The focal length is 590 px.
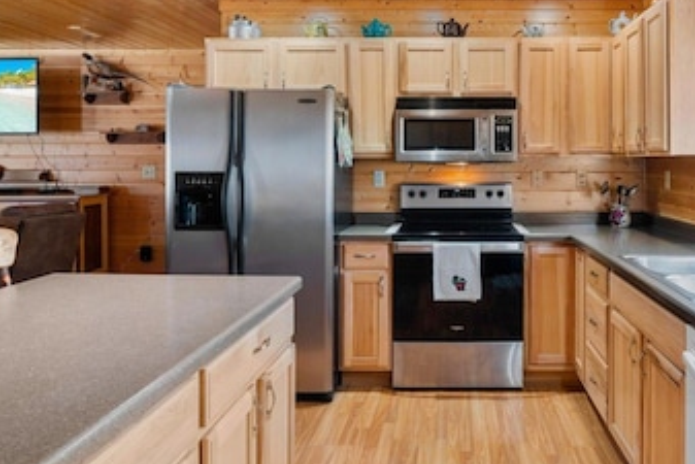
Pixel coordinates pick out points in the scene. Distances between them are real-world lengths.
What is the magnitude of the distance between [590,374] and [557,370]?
42cm

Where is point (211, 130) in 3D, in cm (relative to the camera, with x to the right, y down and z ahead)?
(-74, -58, 340)

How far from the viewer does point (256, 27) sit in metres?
3.82

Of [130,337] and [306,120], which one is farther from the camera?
[306,120]

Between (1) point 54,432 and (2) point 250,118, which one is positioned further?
(2) point 250,118

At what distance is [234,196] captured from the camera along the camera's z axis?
3.38m

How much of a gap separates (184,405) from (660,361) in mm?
1523

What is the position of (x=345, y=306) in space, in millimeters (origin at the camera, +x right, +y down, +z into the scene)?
(8, 414, 3547)

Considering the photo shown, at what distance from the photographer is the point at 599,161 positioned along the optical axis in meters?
3.80

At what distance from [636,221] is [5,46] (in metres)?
6.19

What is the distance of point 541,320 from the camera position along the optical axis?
340cm

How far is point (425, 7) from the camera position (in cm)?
393

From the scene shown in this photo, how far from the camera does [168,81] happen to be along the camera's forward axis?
6.31m

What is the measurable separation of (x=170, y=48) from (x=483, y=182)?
394 cm

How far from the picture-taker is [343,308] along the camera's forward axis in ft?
11.6

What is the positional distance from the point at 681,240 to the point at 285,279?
7.50 ft

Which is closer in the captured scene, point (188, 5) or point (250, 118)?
point (250, 118)

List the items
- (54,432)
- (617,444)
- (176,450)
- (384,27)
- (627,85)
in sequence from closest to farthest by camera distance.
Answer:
(54,432) < (176,450) < (617,444) < (627,85) < (384,27)

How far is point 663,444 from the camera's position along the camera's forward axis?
6.47 feet

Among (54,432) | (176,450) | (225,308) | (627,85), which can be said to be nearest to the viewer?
(54,432)

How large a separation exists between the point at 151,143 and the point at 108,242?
1071 millimetres

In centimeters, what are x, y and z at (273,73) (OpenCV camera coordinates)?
(-46, -102, 376)

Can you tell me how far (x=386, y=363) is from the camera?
3.56 metres
